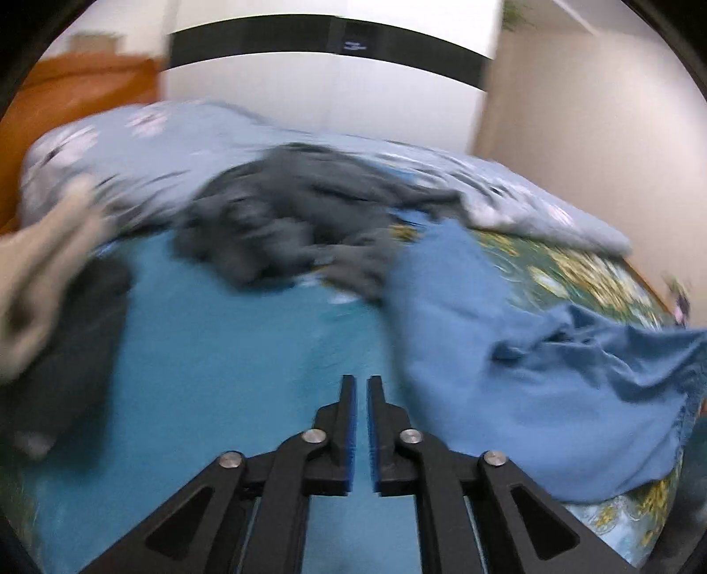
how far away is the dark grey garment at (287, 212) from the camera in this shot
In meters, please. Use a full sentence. The dark grey garment at (287, 212) is at a depth of 0.319m.
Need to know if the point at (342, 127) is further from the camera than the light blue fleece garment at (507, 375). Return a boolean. True
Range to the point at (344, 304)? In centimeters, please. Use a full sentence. From where the picture was taken, the point at (344, 304) is about 29.7cm away.
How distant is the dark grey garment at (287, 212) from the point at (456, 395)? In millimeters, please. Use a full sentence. The estimated distance from the dark grey garment at (287, 212) to the point at (456, 395) is 281mm.
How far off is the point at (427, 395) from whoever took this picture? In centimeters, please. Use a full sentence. The point at (427, 395) has a depth from the camera of 20.1cm.
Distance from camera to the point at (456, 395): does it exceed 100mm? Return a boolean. True
